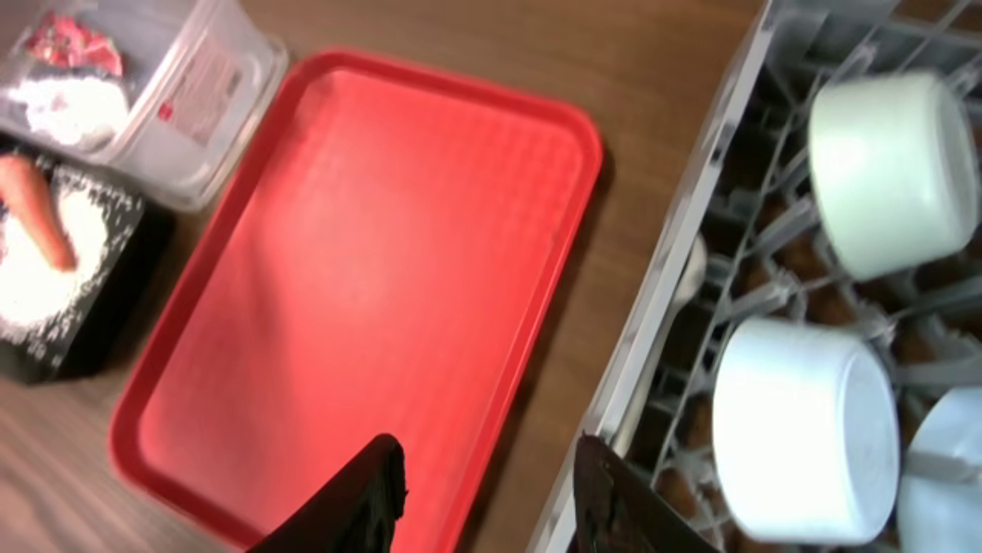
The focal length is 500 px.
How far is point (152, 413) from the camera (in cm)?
41.2
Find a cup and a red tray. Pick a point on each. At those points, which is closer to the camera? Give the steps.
Cup: pixel (892, 145), depth ≈ 24.4 cm
Red tray: pixel (346, 331), depth ≈ 40.0 cm
Comparison: 24.4 < 40.0
Closer: cup
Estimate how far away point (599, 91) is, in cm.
41.7
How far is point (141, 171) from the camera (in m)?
0.396
